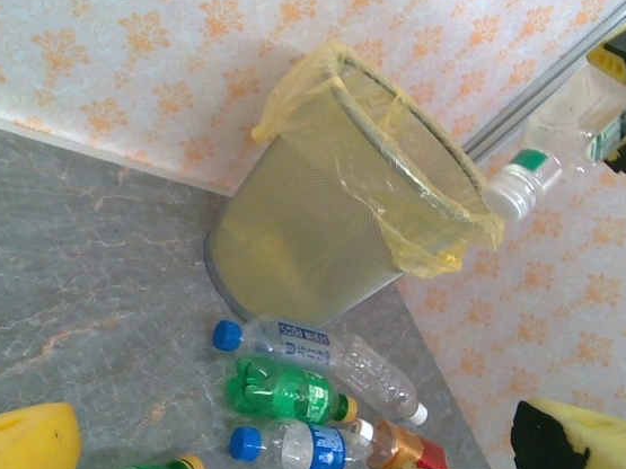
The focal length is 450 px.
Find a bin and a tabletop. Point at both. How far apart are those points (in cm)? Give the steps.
Bin: pixel (303, 247), depth ≈ 48.0 cm
Tabletop: pixel (44, 270), depth ≈ 43.0 cm
Offset across the image ≈ 25.6 cm
Depth offset = 48.0 - 43.0 = 5.0 cm
Distance = √(offset across the image² + depth offset²) = √(25.6² + 5.0²) = 26.1 cm
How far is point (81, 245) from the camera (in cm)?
47.6
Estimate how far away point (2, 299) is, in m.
0.388
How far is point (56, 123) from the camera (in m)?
0.564
